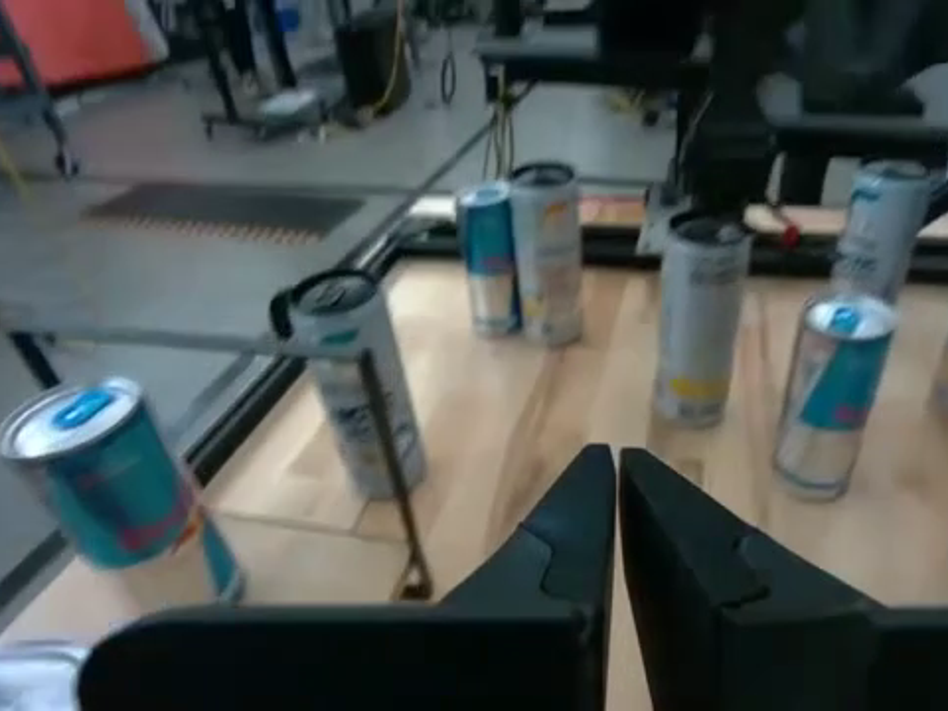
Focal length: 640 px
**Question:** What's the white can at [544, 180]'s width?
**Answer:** About 56 millimeters, judging by the image.

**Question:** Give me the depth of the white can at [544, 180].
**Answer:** Approximately 516 millimeters.

